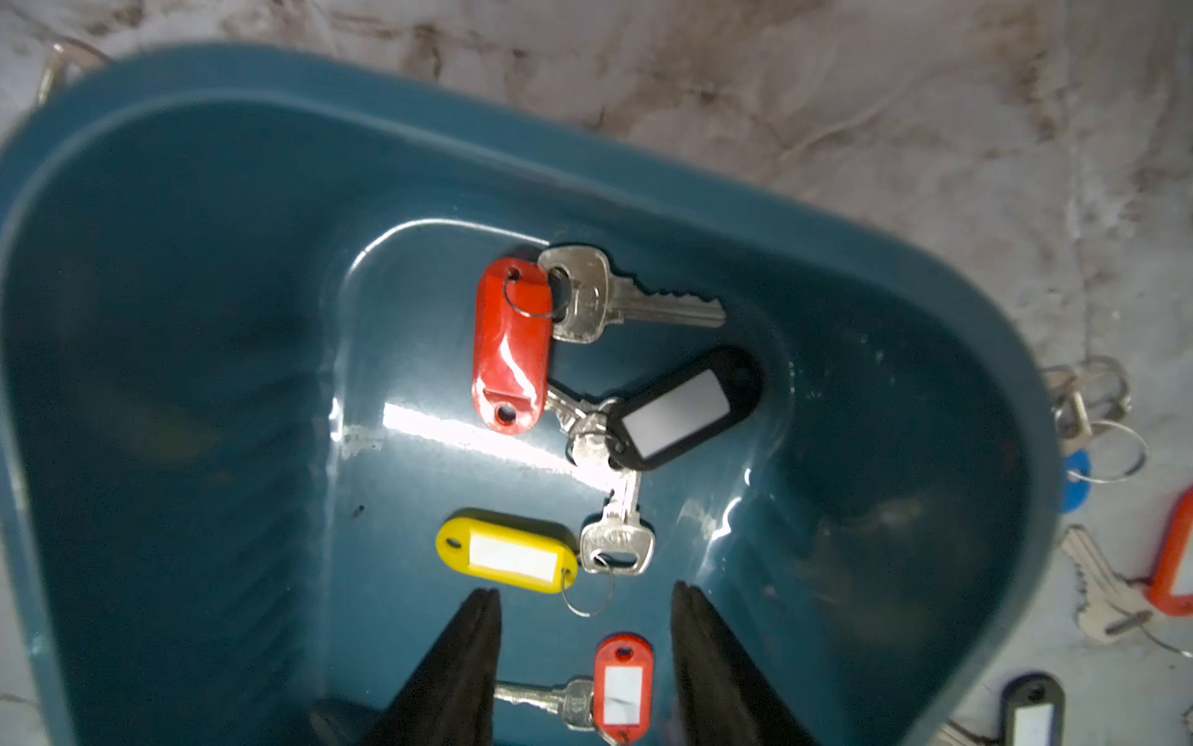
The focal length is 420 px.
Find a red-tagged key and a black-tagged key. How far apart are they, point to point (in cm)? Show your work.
Red-tagged key: at (623, 677), depth ≈ 15.7 cm
Black-tagged key: at (706, 397), depth ≈ 12.0 cm
Gap in the image plane ≈ 10.2 cm
Depth gap = 15.7 − 12.0 = 3.7 cm
Total distance = √(gap in the image plane² + depth gap²) = √(10.2² + 3.7²) = 10.9 cm
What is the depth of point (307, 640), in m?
0.156
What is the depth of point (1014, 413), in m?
0.063
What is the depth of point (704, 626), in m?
0.079
